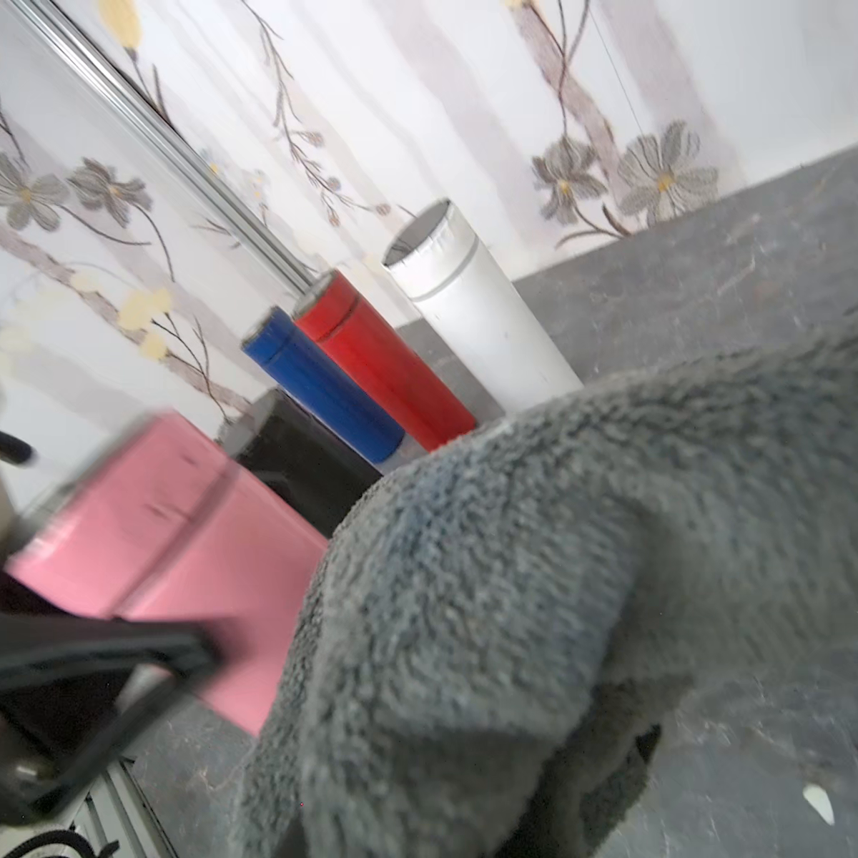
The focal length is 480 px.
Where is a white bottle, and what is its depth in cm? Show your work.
Pixel: (436, 260)
Edges: (445, 342), (515, 289)
Apparent span = sqrt((515 - 445)^2 + (342 - 289)^2) = 88 px
Physical span: about 5.9 cm
Depth = focal length * physical span / apparent span = 480 * 5.9 / 88 = 32.2 cm
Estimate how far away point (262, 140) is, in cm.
72.5
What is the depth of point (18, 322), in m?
0.646
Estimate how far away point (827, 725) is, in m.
0.223
